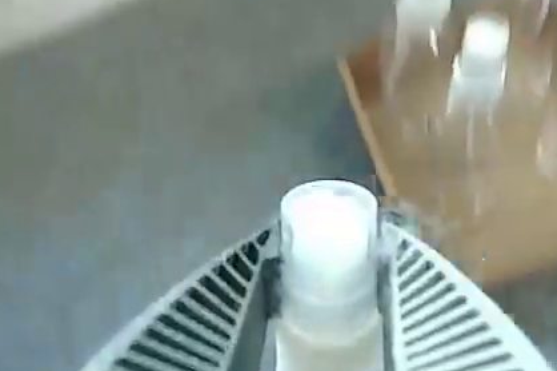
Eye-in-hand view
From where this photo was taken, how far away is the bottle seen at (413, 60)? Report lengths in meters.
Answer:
about 0.306 m
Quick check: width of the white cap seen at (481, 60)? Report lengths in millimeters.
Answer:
about 22 mm
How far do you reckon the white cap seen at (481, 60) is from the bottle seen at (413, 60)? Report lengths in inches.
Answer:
about 2.6 in
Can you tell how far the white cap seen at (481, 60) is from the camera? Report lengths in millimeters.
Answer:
about 243 mm
